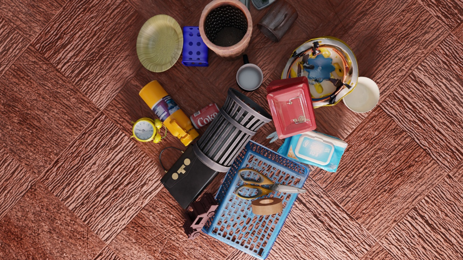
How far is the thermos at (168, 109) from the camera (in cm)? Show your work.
Opposite edges: (145, 85), (192, 141)
Physical size across the line of sight: about 24.1 cm
Size in the image = sqrt((192 - 145)^2 + (141 - 85)^2) = 73 px
Focal length: about 330 px
Depth = focal length * physical size / size in the image = 330 * 24.1 / 73 = 108.9 cm
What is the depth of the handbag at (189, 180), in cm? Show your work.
Opposite edges: (193, 145), (185, 208)
Physical size across the line of sight: about 21.8 cm
Size in the image = sqrt((193 - 185)^2 + (208 - 145)^2) = 64 px
Depth = focal length * physical size / size in the image = 330 * 21.8 / 64 = 112.4 cm
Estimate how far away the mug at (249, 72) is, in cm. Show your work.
Opposite edges: (246, 54), (246, 91)
Physical size across the line of sight: about 12.0 cm
Size in the image = 91 - 54 = 37 px
Depth = focal length * physical size / size in the image = 330 * 12.0 / 37 = 107.0 cm
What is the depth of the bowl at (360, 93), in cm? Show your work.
Opposite edges: (373, 81), (352, 111)
Physical size across the line of sight: about 12.1 cm
Size in the image = sqrt((373 - 352)^2 + (111 - 81)^2) = 37 px
Depth = focal length * physical size / size in the image = 330 * 12.1 / 37 = 107.9 cm
